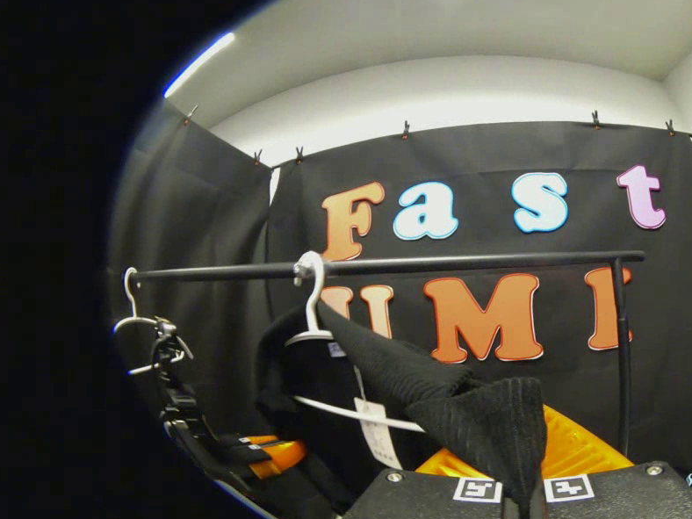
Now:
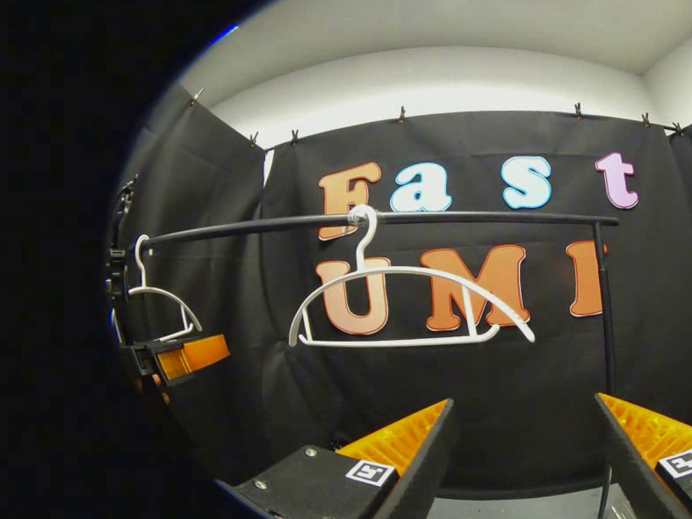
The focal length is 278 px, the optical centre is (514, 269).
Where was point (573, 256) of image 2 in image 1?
[592, 285]
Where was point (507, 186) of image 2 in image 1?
[518, 207]
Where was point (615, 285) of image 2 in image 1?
[636, 315]
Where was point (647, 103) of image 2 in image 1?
[671, 109]
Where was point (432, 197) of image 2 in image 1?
[437, 220]
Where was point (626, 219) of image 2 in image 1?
[651, 242]
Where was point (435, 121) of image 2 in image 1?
[440, 136]
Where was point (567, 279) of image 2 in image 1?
[586, 310]
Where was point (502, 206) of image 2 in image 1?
[513, 230]
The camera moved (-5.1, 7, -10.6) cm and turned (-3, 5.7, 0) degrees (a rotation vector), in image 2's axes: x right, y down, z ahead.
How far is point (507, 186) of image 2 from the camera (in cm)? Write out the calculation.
Match in image 1: (518, 207)
Lens distortion: too large to triangulate
Depth ≈ 108.1 cm
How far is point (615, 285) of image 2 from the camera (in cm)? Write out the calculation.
Match in image 1: (636, 315)
Lens distortion: too large to triangulate
Depth ≈ 112.2 cm
